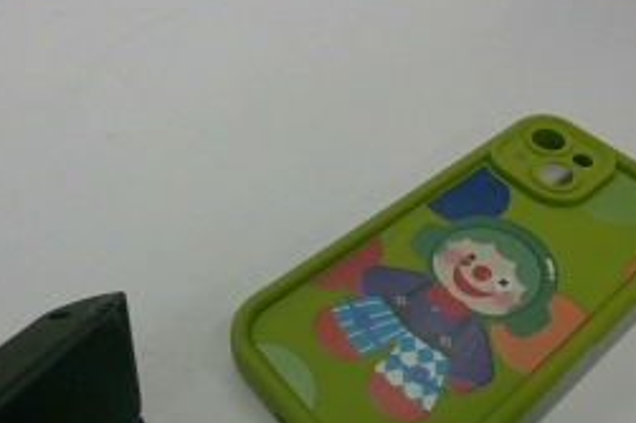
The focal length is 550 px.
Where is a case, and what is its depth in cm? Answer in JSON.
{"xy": [470, 310], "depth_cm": 16.6}
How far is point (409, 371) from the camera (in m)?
0.15
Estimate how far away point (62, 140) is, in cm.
22.0
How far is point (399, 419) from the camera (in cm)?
14.5
